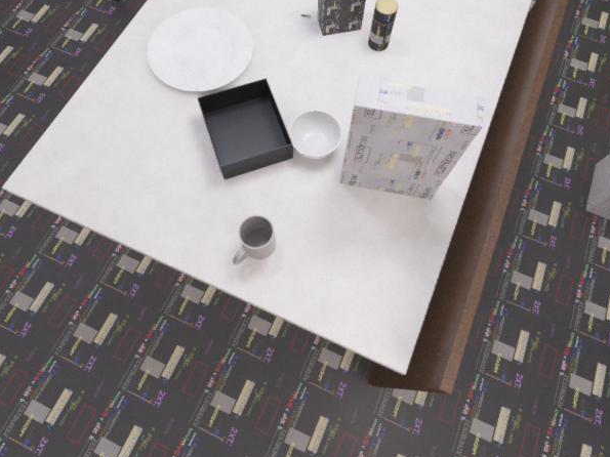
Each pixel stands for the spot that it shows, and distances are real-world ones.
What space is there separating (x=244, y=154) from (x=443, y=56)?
0.570m

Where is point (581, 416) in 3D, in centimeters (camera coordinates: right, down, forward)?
(93.6, 63.4, 152.0)

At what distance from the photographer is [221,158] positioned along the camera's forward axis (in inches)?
39.44

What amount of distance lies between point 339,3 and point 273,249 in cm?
61.2

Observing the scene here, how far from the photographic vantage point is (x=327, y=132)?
1017mm

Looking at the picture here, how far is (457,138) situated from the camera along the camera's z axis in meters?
0.730

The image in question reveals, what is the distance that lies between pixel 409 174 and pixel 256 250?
0.341 meters

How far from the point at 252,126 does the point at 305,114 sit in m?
0.131

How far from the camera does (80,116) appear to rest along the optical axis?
3.407 feet

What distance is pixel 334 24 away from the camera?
3.567ft

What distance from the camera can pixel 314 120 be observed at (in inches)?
39.83

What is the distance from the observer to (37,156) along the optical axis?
1.004 meters

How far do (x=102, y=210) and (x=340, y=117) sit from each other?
0.580m

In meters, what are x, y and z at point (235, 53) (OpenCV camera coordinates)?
(-0.176, -0.442, 1.091)

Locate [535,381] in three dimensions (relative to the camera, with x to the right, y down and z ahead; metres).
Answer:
(0.801, 0.530, 1.554)

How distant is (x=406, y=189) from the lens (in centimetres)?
94.7

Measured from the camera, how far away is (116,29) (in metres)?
2.035

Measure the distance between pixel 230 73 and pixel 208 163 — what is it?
24.5cm
